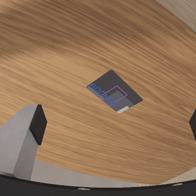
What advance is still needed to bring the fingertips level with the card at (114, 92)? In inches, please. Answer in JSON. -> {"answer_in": 5.6}
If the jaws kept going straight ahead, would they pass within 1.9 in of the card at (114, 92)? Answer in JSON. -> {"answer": false}
